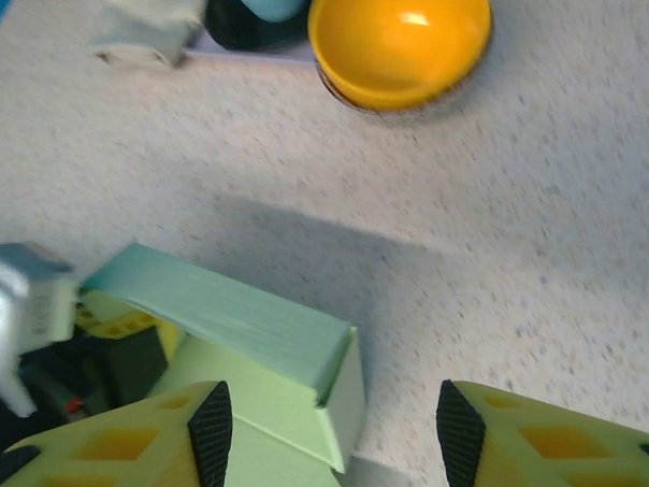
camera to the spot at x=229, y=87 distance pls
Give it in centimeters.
39.5 centimeters
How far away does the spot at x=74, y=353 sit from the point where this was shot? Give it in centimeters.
22.7 centimeters
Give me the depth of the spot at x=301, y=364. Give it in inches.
7.2 inches
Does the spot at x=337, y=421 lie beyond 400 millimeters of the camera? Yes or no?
no
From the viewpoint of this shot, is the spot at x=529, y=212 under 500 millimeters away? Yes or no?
yes
